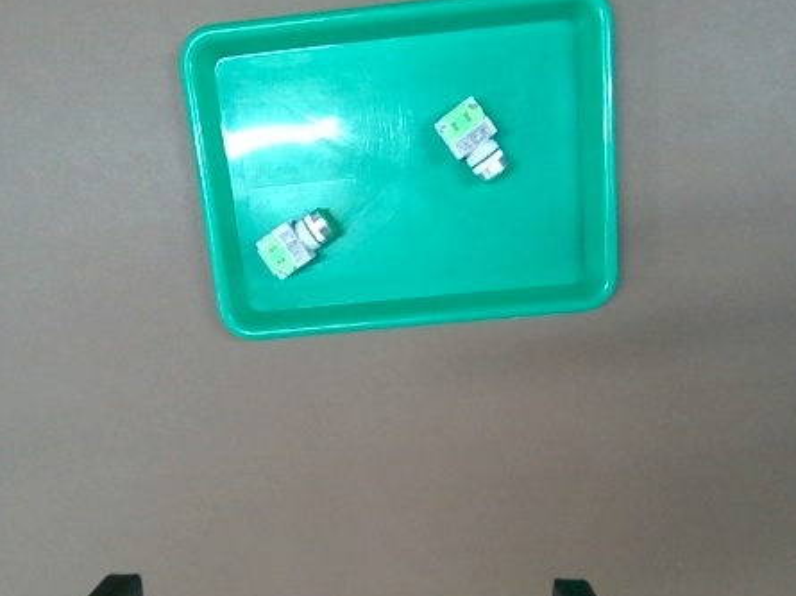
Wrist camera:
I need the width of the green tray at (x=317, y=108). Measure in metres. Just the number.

0.333

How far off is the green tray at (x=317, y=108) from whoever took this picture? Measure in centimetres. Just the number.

57.1

